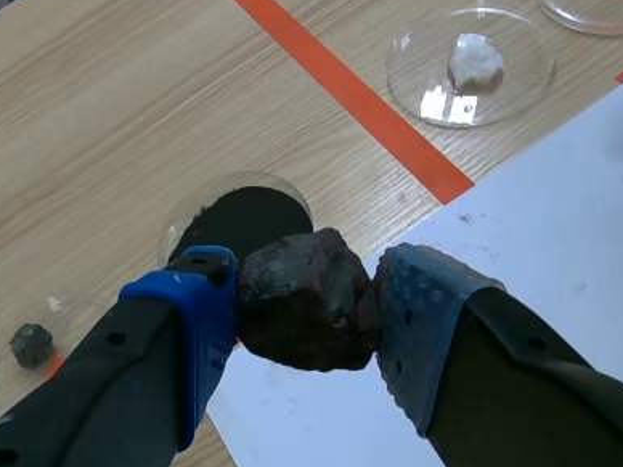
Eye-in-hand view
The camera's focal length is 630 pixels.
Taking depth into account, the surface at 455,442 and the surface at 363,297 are 4 cm apart.
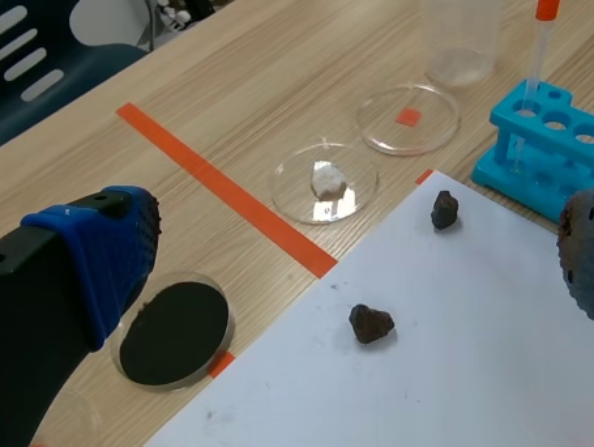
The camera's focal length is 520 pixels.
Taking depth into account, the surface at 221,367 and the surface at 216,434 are 4 cm apart.
